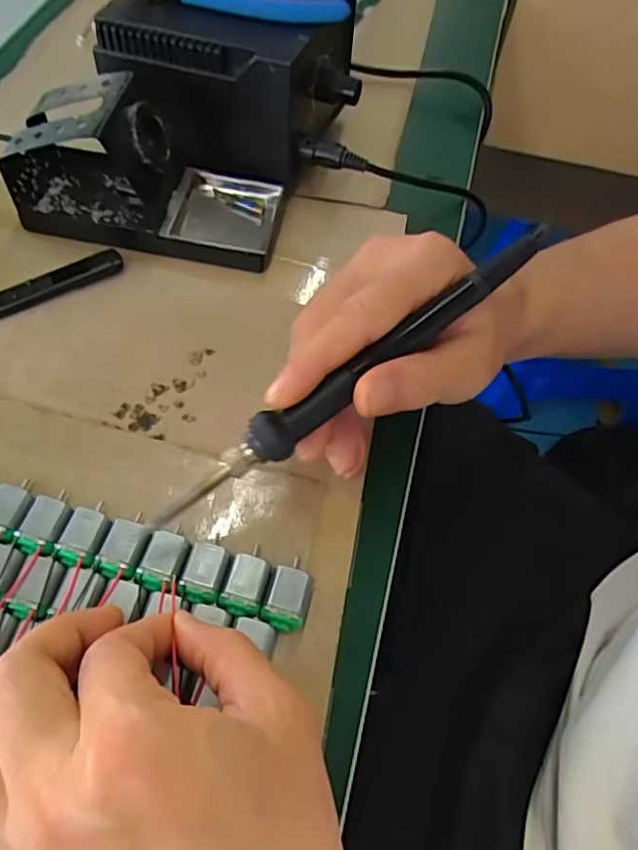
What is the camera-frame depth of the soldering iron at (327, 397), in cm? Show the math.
Opposite edges: (153, 526), (540, 225)
Actual span parallel to the image plane ≈ 20.2 cm
Apparent span = √((540 − 153)² + (526 − 225)²) = 490 px
Focal length ≈ 580 px
Depth = focal length × actual span ÷ apparent span = 580 × 20.2 ÷ 490 = 23.9 cm
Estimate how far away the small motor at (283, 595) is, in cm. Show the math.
Opposite edges: (296, 568), (278, 631)
Actual span parallel to the image plane ≈ 3.0 cm
Apparent span = √((296 − 278)² + (631 − 568)²) = 66 px
Depth = focal length × actual span ÷ apparent span = 580 × 3.0 ÷ 66 = 26.4 cm
